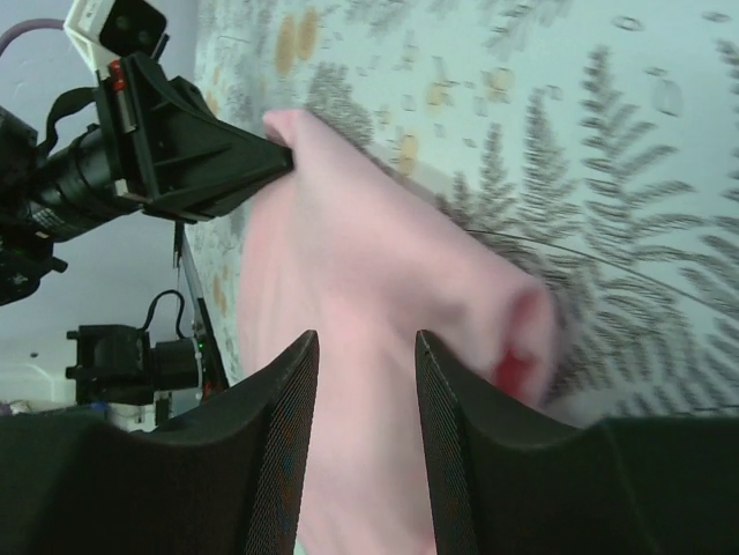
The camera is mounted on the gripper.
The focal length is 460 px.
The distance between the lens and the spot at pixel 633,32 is 0.11 metres.
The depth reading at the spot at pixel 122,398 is 0.50 metres.
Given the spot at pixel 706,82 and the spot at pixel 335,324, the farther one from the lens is the spot at pixel 335,324.
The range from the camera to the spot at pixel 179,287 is 0.82 metres.
